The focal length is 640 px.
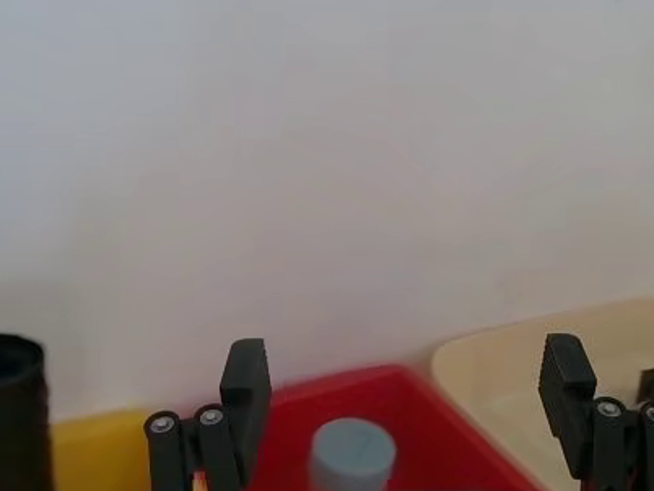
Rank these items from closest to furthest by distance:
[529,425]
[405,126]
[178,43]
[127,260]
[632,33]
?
1. [178,43]
2. [127,260]
3. [405,126]
4. [632,33]
5. [529,425]

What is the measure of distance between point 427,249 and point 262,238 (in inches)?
5.16

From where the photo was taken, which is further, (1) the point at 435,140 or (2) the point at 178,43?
(1) the point at 435,140

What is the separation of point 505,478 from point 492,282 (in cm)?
17.0

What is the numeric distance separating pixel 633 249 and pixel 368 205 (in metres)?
0.315

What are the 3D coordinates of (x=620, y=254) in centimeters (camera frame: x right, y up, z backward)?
(27.9, -0.8, -58.7)

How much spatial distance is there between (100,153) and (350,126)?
0.467 ft

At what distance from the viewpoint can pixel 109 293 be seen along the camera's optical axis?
1.237 ft

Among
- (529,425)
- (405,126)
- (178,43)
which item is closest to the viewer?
(178,43)

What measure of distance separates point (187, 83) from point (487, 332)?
0.334 m

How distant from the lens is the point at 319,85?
14.73 inches

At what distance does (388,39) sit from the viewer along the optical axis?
384 millimetres

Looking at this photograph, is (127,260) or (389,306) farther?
(389,306)

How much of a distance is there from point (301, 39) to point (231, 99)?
0.166 feet

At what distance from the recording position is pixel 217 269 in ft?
1.308

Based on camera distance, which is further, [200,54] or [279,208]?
[279,208]

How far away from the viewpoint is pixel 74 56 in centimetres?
31.5

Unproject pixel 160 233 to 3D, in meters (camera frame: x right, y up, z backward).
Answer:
(-0.093, 0.006, -0.373)

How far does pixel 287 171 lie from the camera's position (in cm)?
38.7

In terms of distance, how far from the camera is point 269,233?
401 mm

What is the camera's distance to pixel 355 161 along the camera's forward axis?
40.6 cm

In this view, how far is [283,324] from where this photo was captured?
441 mm

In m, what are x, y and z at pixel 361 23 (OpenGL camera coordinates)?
(0.021, 0.125, -0.372)
